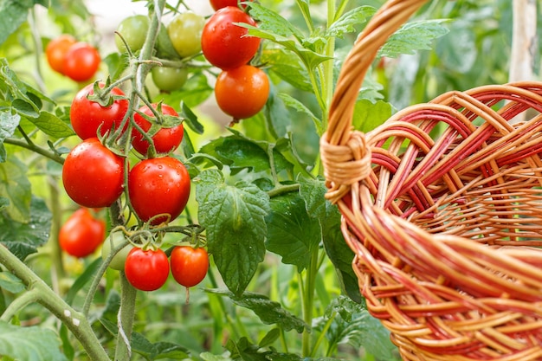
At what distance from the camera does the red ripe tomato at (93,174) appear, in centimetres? 66.4 centimetres
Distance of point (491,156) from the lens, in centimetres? 76.0 centimetres
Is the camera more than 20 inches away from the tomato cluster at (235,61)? yes
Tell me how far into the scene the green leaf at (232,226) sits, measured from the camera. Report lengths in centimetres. 70.0 centimetres
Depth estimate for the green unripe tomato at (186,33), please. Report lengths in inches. 30.8 inches
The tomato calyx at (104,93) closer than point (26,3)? yes
